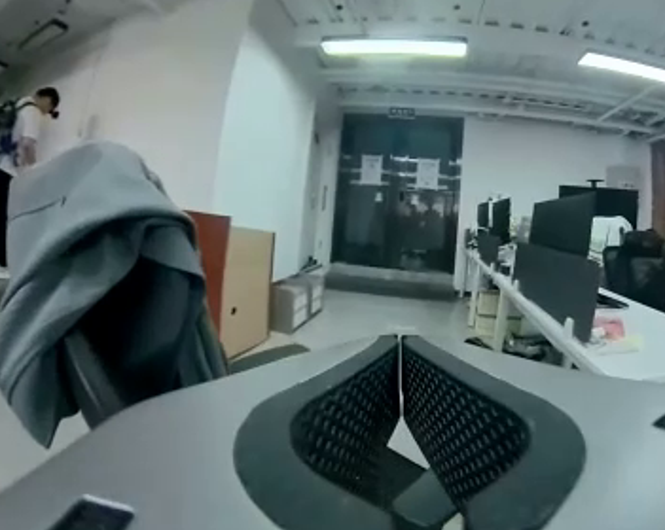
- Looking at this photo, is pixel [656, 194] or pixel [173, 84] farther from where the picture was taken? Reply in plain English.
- For pixel [656, 194] versus pixel [173, 84], the deeper object is pixel [656, 194].
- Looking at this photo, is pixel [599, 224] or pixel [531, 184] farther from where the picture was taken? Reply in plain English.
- For pixel [599, 224] versus pixel [531, 184], the deeper object is pixel [531, 184].
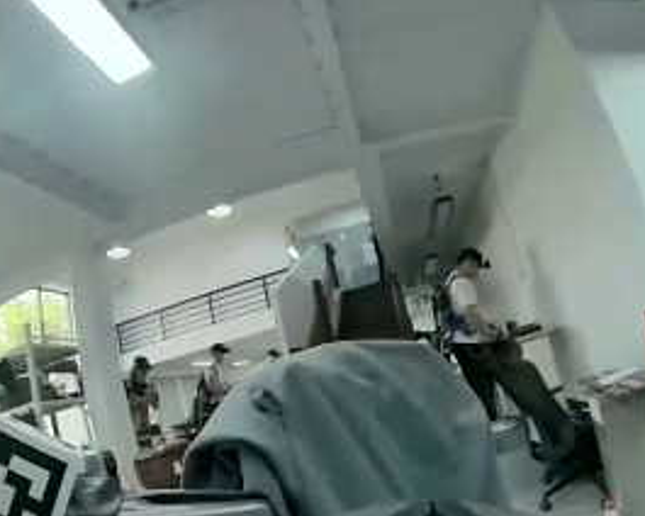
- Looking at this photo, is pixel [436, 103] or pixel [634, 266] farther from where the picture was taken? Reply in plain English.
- For pixel [436, 103] versus pixel [634, 266], the deeper object is pixel [436, 103].
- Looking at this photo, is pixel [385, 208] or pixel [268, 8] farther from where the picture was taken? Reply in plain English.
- For pixel [385, 208] versus pixel [268, 8], the deeper object is pixel [385, 208].
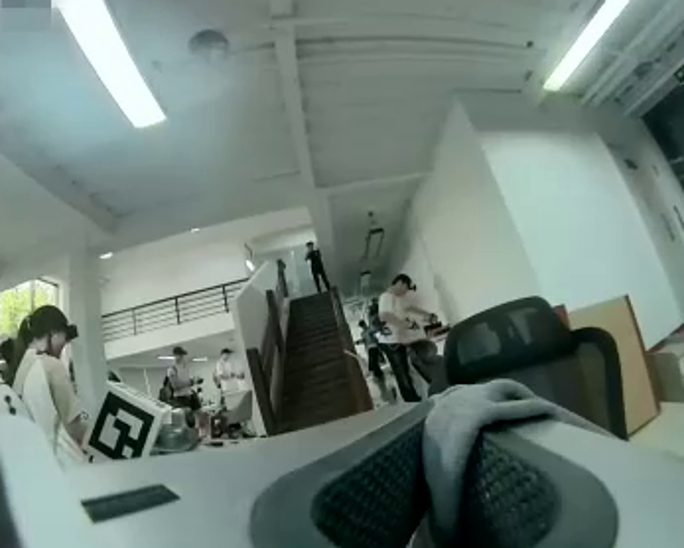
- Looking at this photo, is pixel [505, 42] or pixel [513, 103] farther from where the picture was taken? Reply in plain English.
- For pixel [505, 42] versus pixel [513, 103], the deeper object is pixel [513, 103].
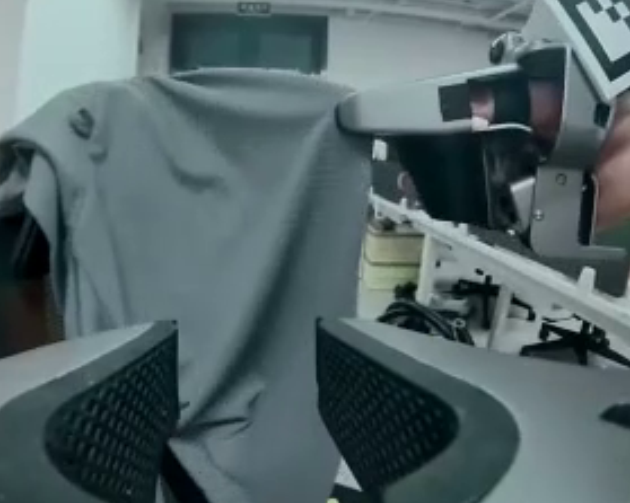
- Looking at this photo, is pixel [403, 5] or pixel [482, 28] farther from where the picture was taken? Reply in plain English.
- For pixel [403, 5] versus pixel [482, 28], the deeper object is pixel [482, 28].
